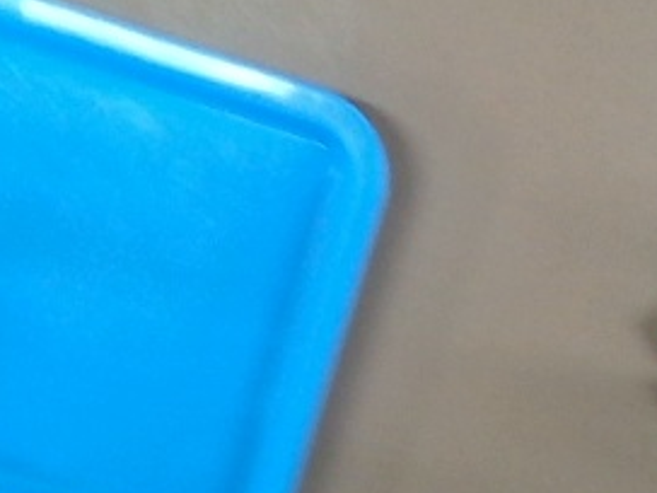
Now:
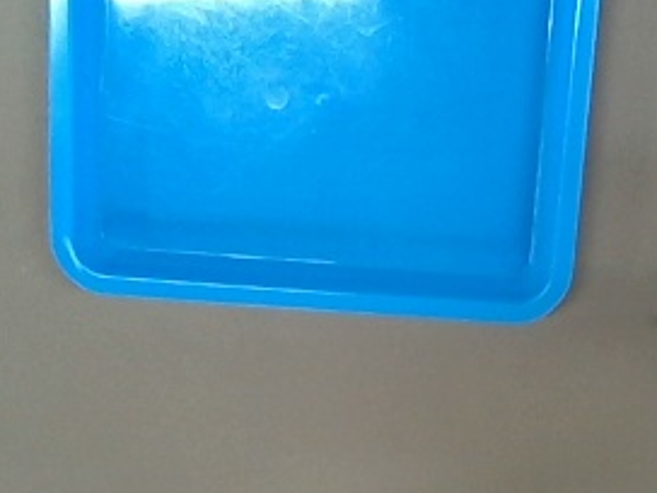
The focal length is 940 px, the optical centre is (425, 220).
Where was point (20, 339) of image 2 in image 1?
out of view
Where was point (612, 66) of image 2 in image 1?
[384, 334]
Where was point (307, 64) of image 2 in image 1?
out of view
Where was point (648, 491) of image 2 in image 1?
out of view
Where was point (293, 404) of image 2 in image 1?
out of view
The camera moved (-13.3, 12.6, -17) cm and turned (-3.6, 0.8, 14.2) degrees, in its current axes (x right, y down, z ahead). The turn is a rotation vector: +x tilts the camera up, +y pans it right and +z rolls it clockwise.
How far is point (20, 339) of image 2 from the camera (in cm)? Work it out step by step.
In image 1: out of view, so can't triangulate
Estimated depth ≈ 63.6 cm
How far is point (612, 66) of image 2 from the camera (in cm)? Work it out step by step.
In image 1: (384, 334)
Lens distortion: small
With the camera's turn undone = (384, 334) rotated by (3.6, -0.8, -14.2) degrees = (393, 283)
Disparity in x = 393 - 612 = -219 px
Pixels from centre = 393 - 425 = -32 px
Depth = (focal length * move right - pixels from centre * move ahead) / disparity = (940 * (-13.3) - (-32) * (-17)) / (-219) = (-12502 - 544) / (-219) = -13046 / (-219) = 59.6 cm
